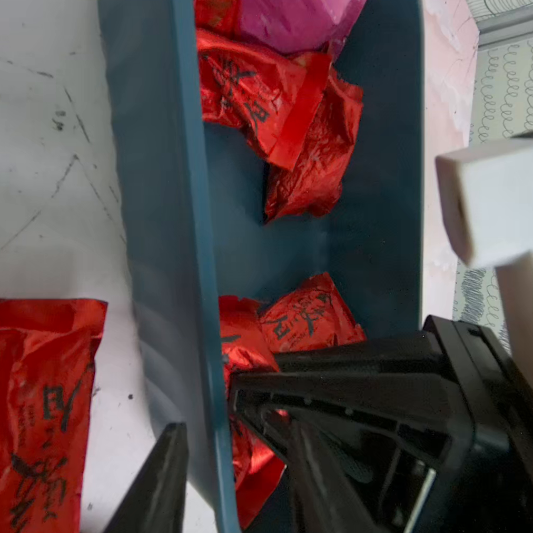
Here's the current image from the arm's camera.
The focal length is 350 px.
In tool coordinates, the vertical delta from the gripper's pointing axis to the dark blue-grey storage box seen at (x=205, y=250) is 0.04 m up.
Depth-wise, along the approach, the dark blue-grey storage box seen at (x=205, y=250) lies in front of the fingers by 0.02 m.
